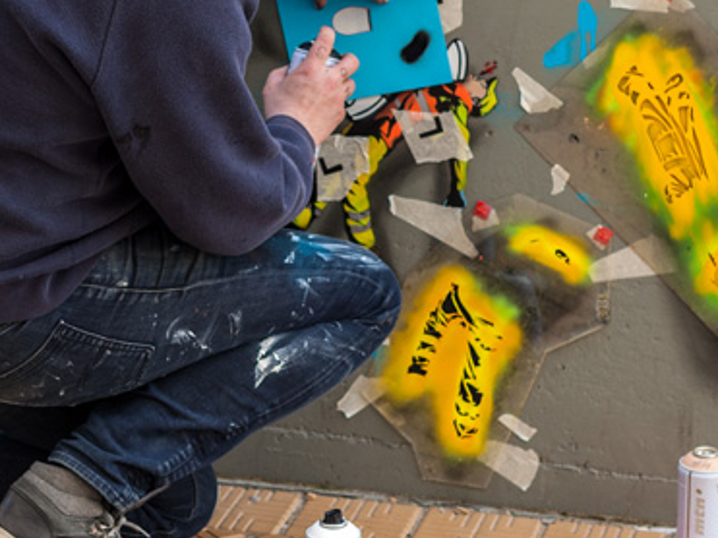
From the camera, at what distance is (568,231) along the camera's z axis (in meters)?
3.80

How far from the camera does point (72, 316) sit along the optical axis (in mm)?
3160

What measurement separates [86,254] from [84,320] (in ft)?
0.44

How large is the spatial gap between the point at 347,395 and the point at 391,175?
0.50 m

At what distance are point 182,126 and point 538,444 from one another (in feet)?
4.47

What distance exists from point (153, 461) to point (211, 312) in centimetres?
31

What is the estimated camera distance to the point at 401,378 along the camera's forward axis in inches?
155

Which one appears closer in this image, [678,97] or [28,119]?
[28,119]

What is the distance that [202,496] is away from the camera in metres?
3.64

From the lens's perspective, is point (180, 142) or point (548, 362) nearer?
point (180, 142)

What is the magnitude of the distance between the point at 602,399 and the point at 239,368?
0.89 meters

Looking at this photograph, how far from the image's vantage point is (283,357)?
3395 mm

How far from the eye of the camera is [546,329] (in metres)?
3.85

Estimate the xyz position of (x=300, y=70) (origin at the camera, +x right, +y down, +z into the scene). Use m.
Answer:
(-0.11, -0.37, 3.38)

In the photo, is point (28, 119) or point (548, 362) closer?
point (28, 119)

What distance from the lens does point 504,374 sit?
3894mm

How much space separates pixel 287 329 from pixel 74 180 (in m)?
0.59

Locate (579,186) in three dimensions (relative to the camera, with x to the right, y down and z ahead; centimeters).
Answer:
(46, -17, 378)

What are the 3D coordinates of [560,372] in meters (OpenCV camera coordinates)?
(0.43, 0.22, 3.86)

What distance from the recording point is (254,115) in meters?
2.95

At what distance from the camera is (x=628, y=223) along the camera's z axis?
3771 mm
